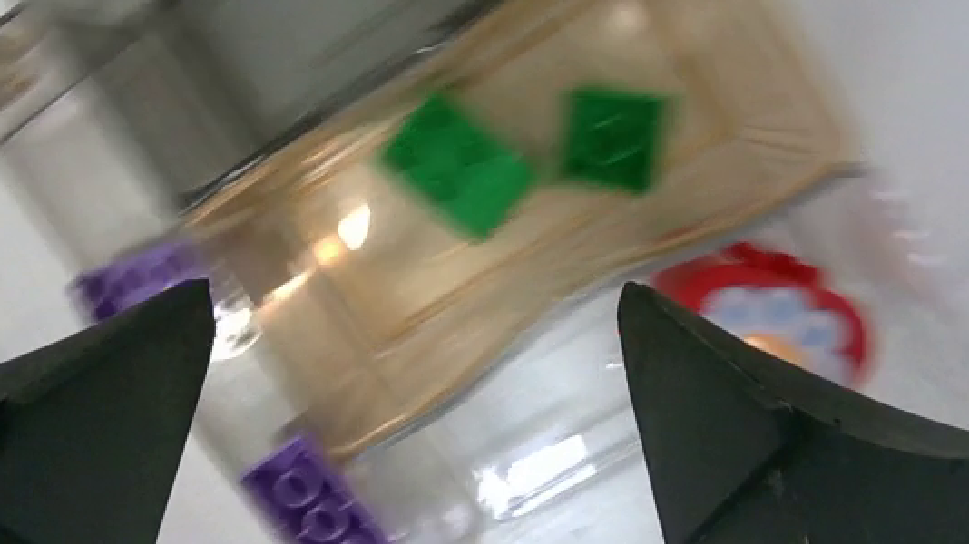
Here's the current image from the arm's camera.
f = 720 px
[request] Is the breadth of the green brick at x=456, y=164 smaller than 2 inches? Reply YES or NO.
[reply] YES
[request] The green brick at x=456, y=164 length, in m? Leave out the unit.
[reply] 0.045
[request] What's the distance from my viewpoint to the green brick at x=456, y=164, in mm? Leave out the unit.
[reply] 228
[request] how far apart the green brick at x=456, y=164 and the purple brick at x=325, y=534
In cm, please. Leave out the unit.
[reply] 14.1
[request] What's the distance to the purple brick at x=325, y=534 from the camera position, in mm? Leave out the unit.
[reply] 253
